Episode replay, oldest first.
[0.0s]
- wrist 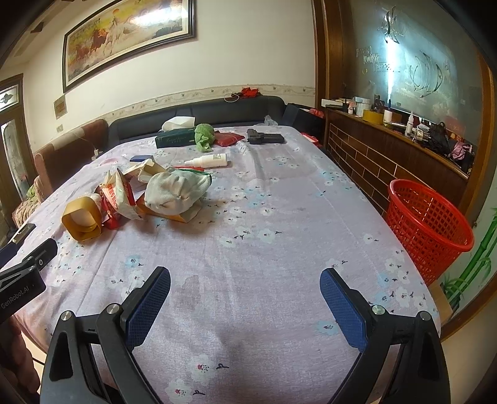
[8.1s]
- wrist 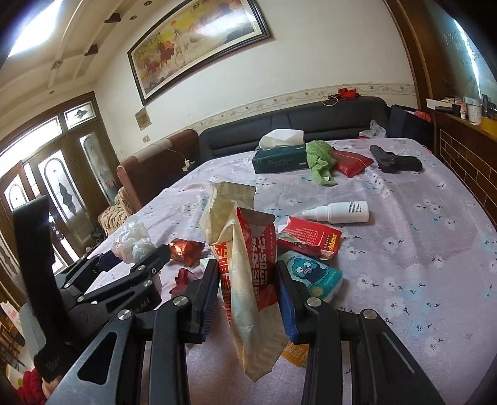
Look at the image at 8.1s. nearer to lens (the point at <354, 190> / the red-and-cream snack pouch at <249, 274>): the red-and-cream snack pouch at <249, 274>
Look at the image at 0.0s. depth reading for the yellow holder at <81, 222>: 24 centimetres
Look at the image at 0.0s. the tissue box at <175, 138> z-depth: 57 centimetres
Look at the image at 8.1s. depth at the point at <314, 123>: 127 centimetres
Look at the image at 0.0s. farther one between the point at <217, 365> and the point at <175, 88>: the point at <175, 88>
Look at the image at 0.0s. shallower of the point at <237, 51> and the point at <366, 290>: the point at <366, 290>
